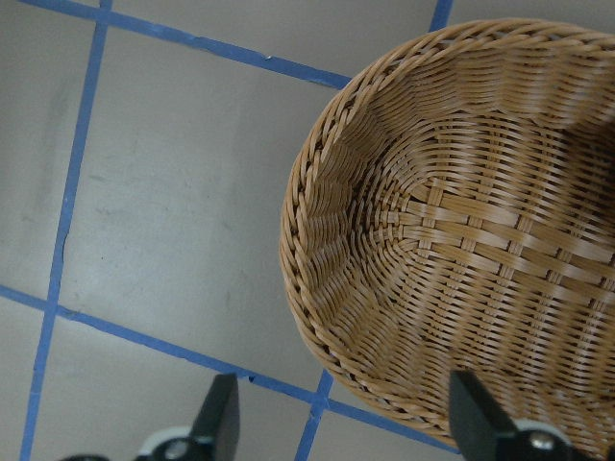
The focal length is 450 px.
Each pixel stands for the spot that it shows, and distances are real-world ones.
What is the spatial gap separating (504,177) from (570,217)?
51 millimetres

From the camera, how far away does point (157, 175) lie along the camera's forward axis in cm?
34.3

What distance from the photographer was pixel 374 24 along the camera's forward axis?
30.4 cm

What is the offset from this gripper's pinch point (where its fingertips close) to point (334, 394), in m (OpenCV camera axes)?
(0.008, 0.071, 0.191)

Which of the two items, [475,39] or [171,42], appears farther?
[171,42]

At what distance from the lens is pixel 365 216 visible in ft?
1.021

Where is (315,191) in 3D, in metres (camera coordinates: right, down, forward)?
(0.004, -0.023, 0.264)

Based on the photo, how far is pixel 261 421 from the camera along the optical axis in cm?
36.4

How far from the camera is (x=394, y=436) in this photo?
0.350m

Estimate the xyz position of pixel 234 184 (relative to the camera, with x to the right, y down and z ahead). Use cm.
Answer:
(-5.6, -3.4, 33.5)

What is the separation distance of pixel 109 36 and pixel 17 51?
0.257 feet

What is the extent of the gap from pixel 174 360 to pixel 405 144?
24.9 centimetres

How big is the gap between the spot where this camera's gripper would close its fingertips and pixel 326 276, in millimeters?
133

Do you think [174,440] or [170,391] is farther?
[170,391]

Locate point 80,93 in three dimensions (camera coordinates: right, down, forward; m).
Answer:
(-0.176, -0.105, 0.342)

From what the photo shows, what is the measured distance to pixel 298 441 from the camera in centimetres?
36.2

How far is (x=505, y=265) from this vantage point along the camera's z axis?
0.995 feet

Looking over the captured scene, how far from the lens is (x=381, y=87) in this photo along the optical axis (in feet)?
0.801

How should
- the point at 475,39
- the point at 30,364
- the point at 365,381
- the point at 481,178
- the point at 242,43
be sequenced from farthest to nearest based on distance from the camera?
the point at 30,364, the point at 242,43, the point at 481,178, the point at 365,381, the point at 475,39

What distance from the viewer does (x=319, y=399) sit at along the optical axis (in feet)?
1.161

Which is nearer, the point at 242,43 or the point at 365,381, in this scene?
the point at 365,381

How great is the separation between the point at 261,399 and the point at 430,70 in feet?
0.895

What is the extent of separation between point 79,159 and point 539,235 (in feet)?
1.125

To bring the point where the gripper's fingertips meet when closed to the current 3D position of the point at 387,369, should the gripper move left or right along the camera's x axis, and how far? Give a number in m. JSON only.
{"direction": "right", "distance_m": 0.038}

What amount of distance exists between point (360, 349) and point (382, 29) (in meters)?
0.214

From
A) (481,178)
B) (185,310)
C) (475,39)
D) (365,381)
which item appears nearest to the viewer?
(475,39)

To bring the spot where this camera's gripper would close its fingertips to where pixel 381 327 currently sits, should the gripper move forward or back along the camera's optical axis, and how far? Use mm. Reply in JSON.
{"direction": "forward", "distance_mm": 148}
